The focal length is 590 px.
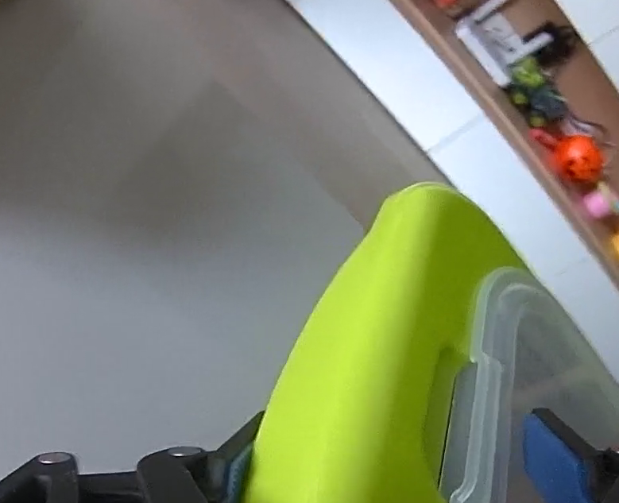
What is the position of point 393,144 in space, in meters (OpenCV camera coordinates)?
(0.260, -0.339, 1.842)

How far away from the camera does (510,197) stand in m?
1.941

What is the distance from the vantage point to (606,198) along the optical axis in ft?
6.375

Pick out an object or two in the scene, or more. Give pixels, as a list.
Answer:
- grey table (5, 247)
- lime-green lid (370, 390)
- clear plastic box (529, 358)

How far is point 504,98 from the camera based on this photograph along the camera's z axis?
187.1 centimetres

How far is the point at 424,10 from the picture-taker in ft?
5.637

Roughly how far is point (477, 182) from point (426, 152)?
0.204 meters

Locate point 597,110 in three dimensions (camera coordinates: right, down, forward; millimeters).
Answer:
(1012, -521, 1907)

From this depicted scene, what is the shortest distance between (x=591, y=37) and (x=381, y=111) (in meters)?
0.707

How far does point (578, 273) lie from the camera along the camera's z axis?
202.6 cm

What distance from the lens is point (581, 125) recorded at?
6.386 feet

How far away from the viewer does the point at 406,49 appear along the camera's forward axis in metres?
1.738

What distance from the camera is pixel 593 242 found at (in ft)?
6.368
